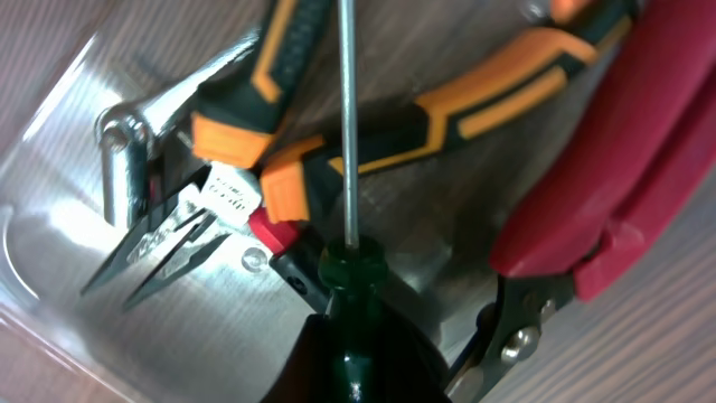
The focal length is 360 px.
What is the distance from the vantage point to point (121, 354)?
0.470 feet

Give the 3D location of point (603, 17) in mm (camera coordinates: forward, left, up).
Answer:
(82, -56, 42)

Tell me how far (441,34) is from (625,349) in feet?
0.44

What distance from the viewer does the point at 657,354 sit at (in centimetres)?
13.8

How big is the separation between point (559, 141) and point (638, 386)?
108mm

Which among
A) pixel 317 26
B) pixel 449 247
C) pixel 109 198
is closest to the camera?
pixel 317 26

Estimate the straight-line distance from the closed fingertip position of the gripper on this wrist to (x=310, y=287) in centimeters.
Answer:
2.1

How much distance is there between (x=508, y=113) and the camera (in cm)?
8.9

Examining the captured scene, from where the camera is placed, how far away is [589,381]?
0.467 ft

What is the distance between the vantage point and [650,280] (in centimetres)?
12.7

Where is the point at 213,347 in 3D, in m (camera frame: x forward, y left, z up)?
(0.141, 0.057, -0.057)

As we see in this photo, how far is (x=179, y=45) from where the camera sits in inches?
4.19

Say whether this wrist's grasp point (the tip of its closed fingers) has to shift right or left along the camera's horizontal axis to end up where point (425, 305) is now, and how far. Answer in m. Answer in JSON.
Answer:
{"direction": "right", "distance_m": 0.025}

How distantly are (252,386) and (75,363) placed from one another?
7.2 cm

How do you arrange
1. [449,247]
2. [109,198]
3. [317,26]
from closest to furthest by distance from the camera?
[317,26] < [109,198] < [449,247]

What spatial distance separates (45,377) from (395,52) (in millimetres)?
187

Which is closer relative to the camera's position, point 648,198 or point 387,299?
point 648,198

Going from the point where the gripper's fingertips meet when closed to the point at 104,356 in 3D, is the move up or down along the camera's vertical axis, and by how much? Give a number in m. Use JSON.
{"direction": "down", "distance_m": 0.028}

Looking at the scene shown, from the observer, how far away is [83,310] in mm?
137

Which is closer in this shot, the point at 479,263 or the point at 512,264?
the point at 512,264

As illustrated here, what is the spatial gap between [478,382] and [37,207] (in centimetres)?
15.6

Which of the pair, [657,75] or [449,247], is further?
[449,247]

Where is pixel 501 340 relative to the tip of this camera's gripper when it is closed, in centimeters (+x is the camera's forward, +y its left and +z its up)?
(0.7, -4.1, -0.5)

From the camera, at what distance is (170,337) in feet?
0.46

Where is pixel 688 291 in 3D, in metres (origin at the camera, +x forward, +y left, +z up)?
(0.129, -0.118, -0.032)

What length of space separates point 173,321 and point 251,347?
0.03 metres

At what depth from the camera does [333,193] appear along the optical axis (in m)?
0.10
